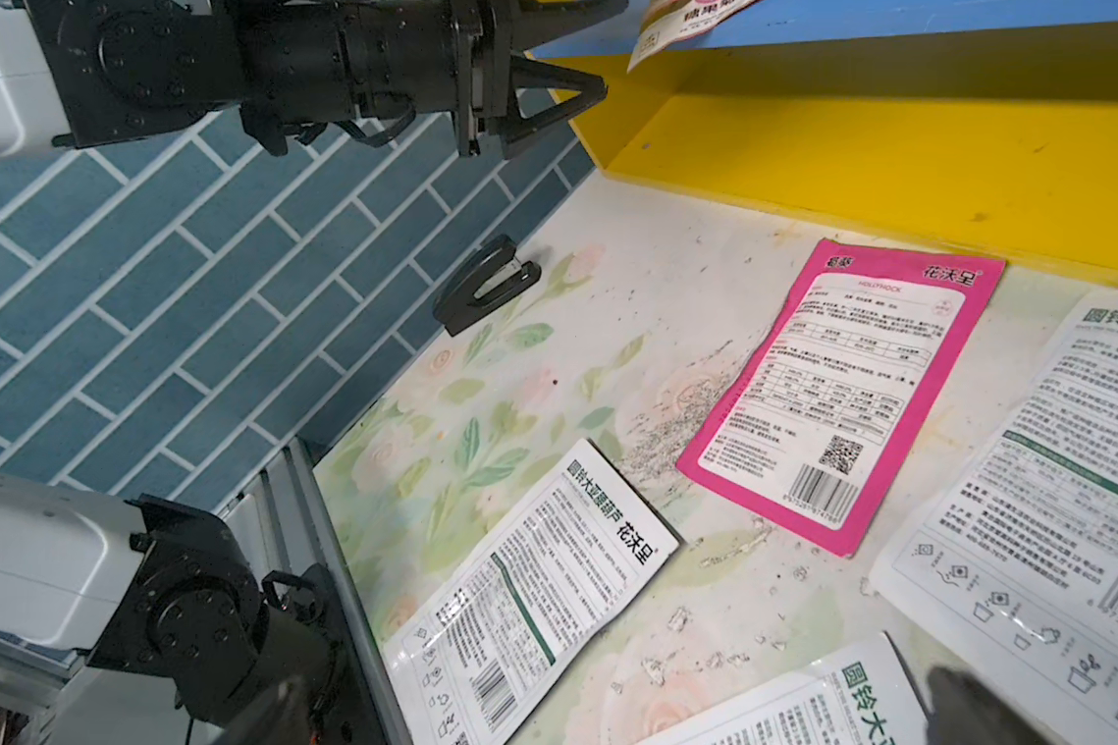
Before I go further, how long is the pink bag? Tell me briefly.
Tip to tip, the pink bag measures about 17.0cm.
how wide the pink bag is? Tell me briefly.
The pink bag measures 10.4cm across.
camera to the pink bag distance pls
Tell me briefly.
Relative to the camera, the pink bag sits at a depth of 35.9cm.
